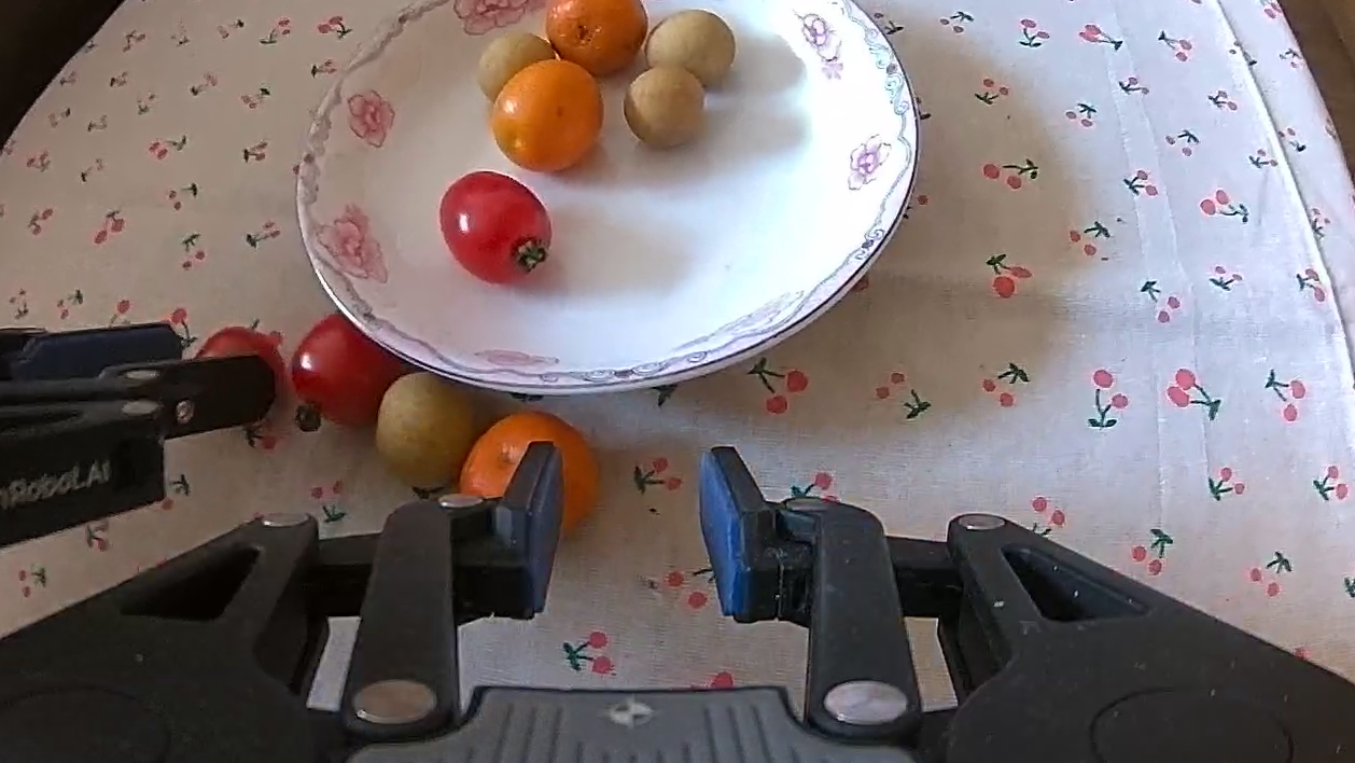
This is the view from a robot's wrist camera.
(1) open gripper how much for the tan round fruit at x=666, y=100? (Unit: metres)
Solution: 0.024
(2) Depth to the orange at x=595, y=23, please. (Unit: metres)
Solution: 0.256
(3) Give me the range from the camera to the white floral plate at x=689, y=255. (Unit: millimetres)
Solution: 231
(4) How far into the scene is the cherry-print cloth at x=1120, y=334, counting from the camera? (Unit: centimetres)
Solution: 20.3
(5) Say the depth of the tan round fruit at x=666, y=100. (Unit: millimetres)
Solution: 238
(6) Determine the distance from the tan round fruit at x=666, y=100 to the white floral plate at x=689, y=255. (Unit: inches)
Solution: 1.9
